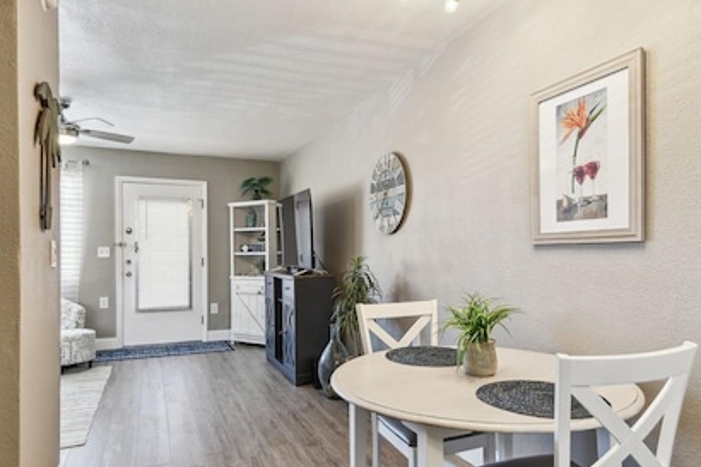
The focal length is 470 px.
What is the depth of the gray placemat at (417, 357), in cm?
200.2
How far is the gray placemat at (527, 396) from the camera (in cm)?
141.2
